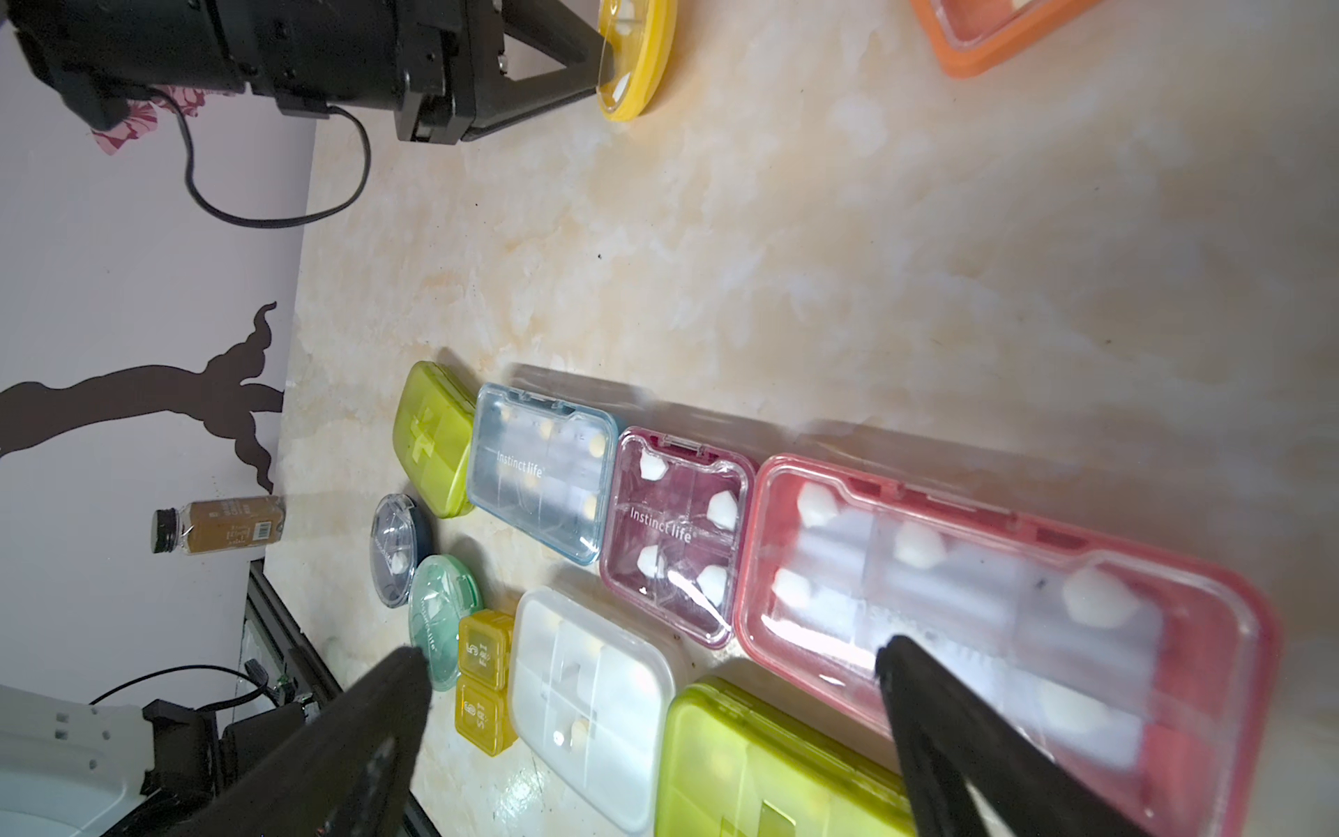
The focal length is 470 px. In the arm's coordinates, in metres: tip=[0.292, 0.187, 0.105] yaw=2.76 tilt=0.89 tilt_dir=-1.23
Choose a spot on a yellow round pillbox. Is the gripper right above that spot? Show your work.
Yellow round pillbox: pixel (639, 64)
Going straight down, the gripper lands at: (807, 604)
Offset right in the picture ~ -0.069 m
Offset up in the picture ~ 0.221 m
Picture right, in the arm's axes = (cos(yaw), sin(yaw)) = (cos(2.76), sin(2.76)) = (-0.928, 0.372)
Picture up, in the arm's axes = (-sin(yaw), cos(yaw)) = (-0.372, -0.928)
Move = offset right * picture right + offset up * picture up = -0.069 * (-0.928, 0.372) + 0.221 * (-0.372, -0.928) = (-0.018, -0.231) m
New position = tip + move = (0.292, 0.187) + (-0.018, -0.231) = (0.274, -0.044) m
Distance to move = sqrt((-0.018)**2 + (-0.231)**2) = 0.232 m
Lined up (within 0.02 m)? 0.232 >= 0.02, so no
